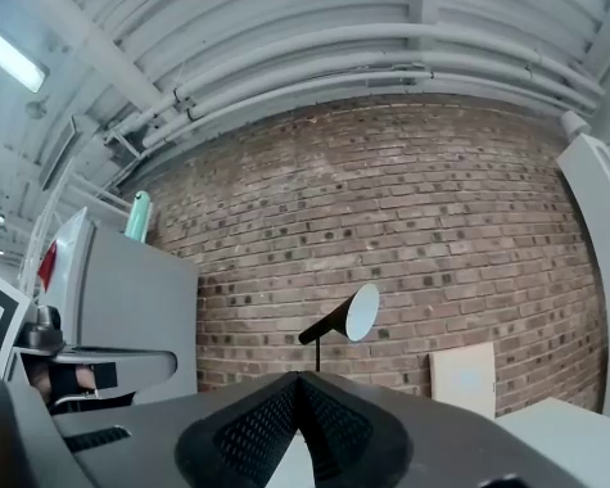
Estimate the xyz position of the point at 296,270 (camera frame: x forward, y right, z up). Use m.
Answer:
(0.791, -0.037, -0.108)

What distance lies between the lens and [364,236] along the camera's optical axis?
2.553ft

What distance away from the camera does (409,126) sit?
0.941 m

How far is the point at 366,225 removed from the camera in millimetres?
793

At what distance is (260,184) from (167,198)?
0.716 m

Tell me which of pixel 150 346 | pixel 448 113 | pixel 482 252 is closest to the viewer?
pixel 150 346

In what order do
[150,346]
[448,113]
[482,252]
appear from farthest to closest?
[448,113]
[482,252]
[150,346]

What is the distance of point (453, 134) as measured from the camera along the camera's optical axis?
2.854 ft

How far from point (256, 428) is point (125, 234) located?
82.8 cm

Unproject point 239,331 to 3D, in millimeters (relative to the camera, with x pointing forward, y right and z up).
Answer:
(749, -282, -369)

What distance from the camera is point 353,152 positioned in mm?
944

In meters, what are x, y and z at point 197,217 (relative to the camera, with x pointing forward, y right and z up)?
(1.027, -0.606, 0.161)

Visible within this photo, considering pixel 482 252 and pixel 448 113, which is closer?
pixel 482 252

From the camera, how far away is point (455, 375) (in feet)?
1.501

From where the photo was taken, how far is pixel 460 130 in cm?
87.2

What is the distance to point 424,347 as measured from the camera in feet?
1.894

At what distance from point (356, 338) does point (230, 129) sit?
1.491 meters

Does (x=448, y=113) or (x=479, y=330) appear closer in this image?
(x=479, y=330)

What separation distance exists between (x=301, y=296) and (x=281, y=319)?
0.122 m

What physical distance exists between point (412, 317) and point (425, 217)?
41.7 centimetres

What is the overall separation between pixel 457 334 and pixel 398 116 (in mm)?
1151

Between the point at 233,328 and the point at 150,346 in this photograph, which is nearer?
the point at 150,346

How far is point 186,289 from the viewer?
0.732 metres
